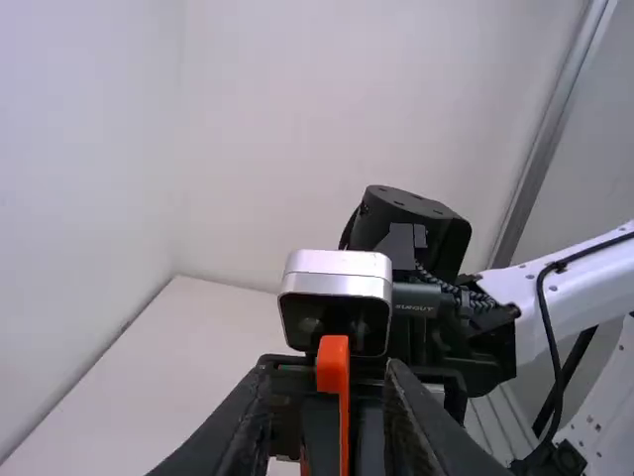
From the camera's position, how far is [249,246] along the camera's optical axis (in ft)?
3.201

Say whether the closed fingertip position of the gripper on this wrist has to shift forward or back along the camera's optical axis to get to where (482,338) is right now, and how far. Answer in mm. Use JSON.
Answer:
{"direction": "forward", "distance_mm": 171}

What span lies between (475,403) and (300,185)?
0.582 metres

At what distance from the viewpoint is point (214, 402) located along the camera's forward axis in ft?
2.151

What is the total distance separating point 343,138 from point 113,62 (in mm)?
455

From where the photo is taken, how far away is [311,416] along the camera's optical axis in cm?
15.6

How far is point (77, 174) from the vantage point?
1.874 feet

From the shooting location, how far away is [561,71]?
75.7 cm

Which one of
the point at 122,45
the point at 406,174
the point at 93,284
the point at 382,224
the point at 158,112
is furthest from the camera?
the point at 406,174

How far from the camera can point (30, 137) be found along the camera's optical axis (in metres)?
0.476

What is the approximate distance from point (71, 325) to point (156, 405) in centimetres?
18.8

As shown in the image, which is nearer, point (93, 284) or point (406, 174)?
point (93, 284)

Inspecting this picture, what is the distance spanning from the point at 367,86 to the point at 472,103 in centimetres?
22.4

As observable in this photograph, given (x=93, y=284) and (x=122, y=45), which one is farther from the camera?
(x=93, y=284)

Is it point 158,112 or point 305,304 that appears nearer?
point 305,304

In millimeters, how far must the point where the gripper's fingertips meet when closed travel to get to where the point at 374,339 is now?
67

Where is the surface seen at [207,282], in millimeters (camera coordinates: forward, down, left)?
(1011, 106, 309)

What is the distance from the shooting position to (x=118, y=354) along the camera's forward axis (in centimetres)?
71.6

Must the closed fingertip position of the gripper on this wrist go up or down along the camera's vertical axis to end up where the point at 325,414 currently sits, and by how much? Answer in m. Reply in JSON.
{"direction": "down", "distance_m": 0.035}

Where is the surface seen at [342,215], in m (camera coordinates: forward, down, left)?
(0.926, -0.062, -0.040)

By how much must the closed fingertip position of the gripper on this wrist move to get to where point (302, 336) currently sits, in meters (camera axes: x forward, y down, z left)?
(0.068, 0.005, 0.010)

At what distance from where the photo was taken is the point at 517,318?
272 millimetres

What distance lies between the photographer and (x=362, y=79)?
808 mm

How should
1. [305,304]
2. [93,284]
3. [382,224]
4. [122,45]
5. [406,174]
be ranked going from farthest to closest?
[406,174] → [93,284] → [122,45] → [382,224] → [305,304]

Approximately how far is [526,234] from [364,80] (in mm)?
500

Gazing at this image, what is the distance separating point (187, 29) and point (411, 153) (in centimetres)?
53.9

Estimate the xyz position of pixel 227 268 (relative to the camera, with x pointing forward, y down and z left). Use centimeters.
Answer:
(100.3, 6.9, 25.5)
